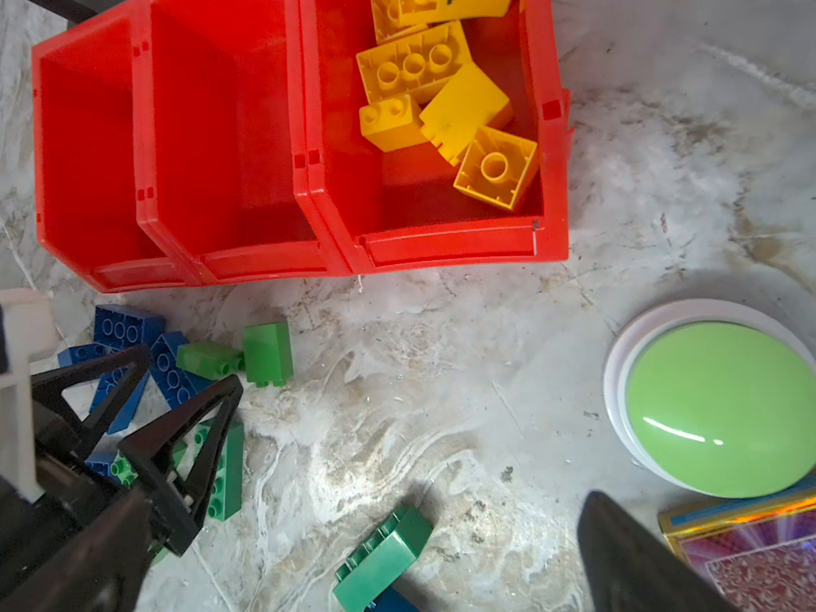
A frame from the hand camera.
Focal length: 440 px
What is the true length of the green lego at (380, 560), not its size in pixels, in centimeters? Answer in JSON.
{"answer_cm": 7.1}

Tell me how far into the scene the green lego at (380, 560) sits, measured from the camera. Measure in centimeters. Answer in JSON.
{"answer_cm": 26.0}

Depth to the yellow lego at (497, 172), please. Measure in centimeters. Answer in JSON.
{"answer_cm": 22.7}

